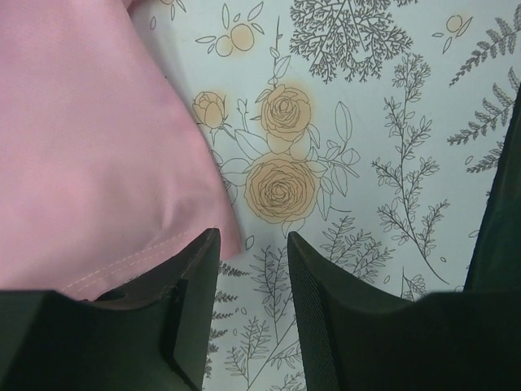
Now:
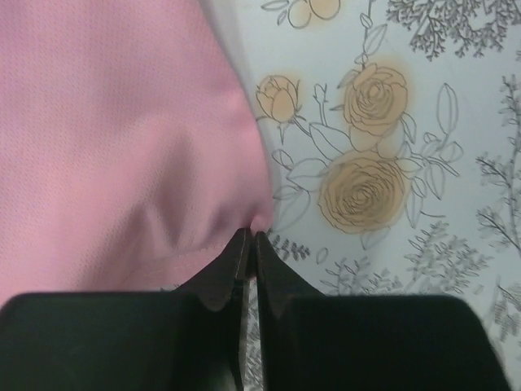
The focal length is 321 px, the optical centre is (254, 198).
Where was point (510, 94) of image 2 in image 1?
[391, 111]
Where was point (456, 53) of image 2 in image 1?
[345, 78]
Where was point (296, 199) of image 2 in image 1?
[226, 192]
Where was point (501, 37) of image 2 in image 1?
[379, 68]
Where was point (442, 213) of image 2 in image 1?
[348, 208]
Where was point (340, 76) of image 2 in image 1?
[257, 94]
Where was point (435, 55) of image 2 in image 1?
[330, 80]
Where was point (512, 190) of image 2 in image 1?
[403, 190]
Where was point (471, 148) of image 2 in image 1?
[366, 154]
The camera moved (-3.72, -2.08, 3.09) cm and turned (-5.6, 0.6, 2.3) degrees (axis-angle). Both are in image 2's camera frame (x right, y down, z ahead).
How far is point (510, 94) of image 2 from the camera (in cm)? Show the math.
Match in image 1: (391, 111)
Lens distortion: small
With the camera's turn undone = (391, 111) rotated by (5.6, -0.6, -2.3) degrees = (387, 71)
Disparity in x = 387 − 510 = -123 px
Pixels from centre = 387 − 254 = 133 px
Depth = (focal length × move right − pixels from centre × move ahead) ÷ disparity = (321 × (-3.72) − 133 × 3.09) ÷ (-123) = (-1194.12 − 410.97) ÷ (-123) = -1605.09 ÷ (-123) = 13.0 cm
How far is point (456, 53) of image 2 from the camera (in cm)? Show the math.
Match in image 1: (345, 78)
Lens distortion: small
With the camera's turn undone = (345, 78) rotated by (5.6, -0.6, -2.3) degrees = (340, 37)
Disparity in x = 340 − 456 = -116 px
Pixels from centre = 340 − 254 = 86 px
Depth = (focal length × move right − pixels from centre × move ahead) ÷ disparity = (321 × (-3.72) − 86 × 3.09) ÷ (-116) = (-1194.12 − 265.74) ÷ (-116) = -1459.86 ÷ (-116) = 12.6 cm
